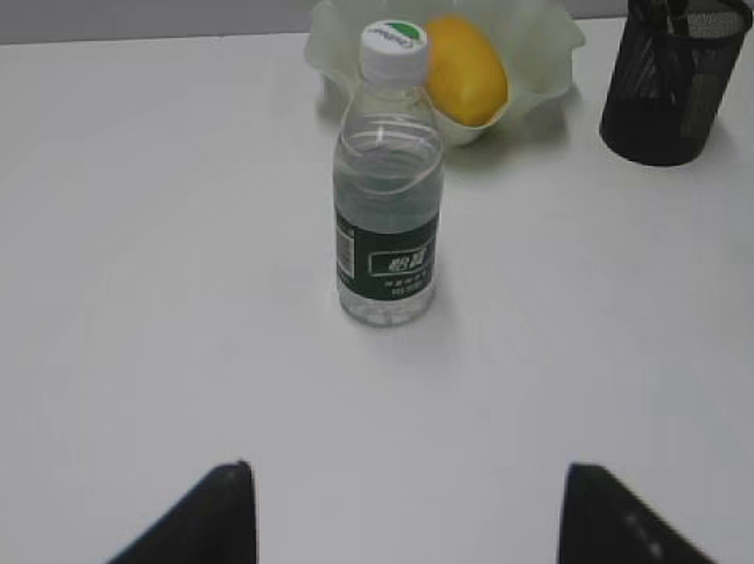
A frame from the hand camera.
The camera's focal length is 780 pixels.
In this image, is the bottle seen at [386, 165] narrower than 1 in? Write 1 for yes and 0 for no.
0
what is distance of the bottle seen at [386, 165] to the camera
38.2 cm
